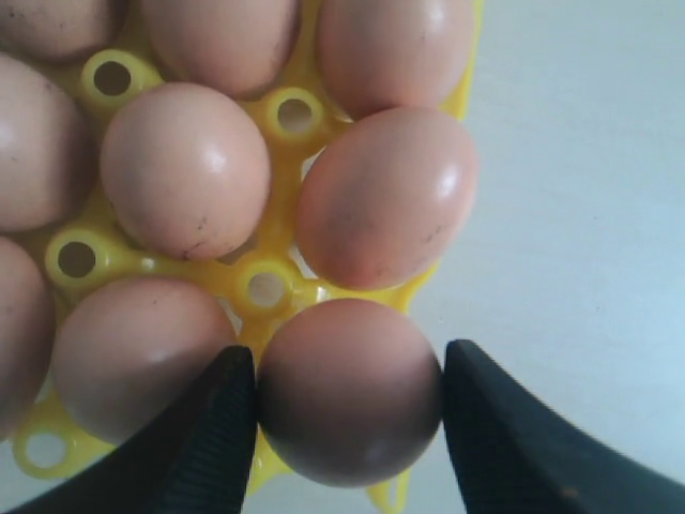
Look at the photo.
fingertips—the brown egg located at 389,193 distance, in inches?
1.8
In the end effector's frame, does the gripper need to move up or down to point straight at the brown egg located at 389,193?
up
